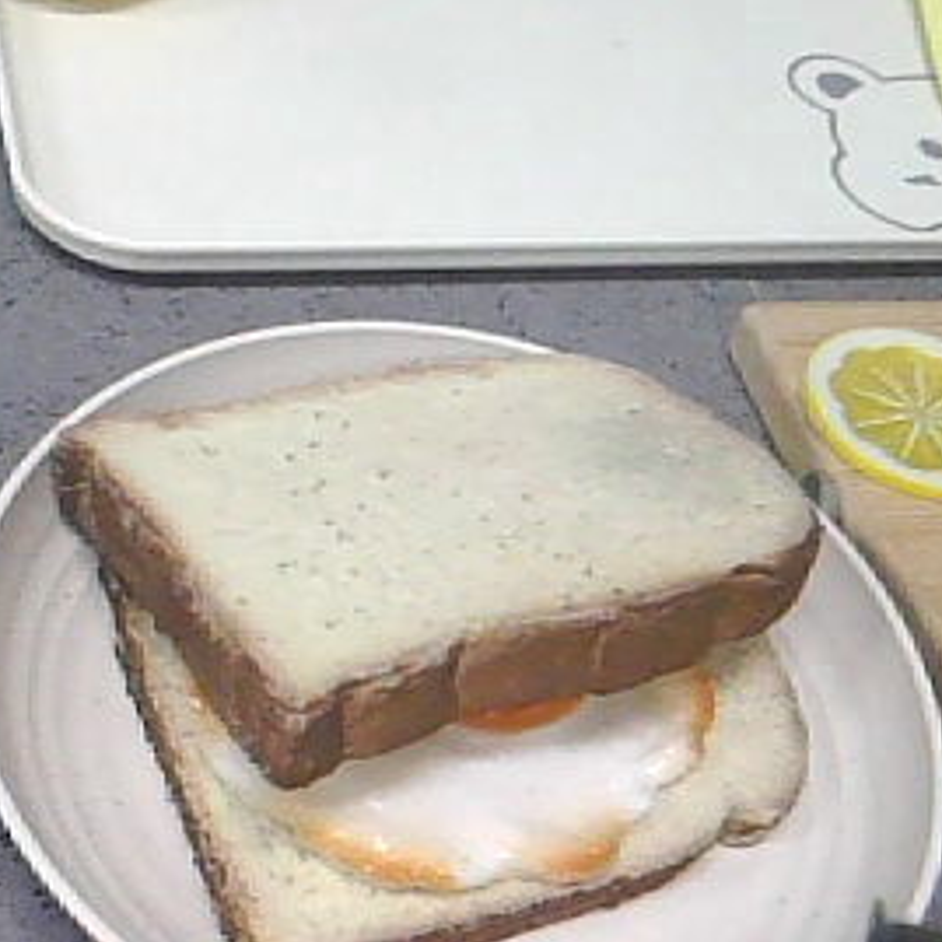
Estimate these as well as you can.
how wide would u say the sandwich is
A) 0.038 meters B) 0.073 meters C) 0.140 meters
C) 0.140 meters
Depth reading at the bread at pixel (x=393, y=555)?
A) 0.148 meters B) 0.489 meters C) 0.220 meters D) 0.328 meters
D) 0.328 meters
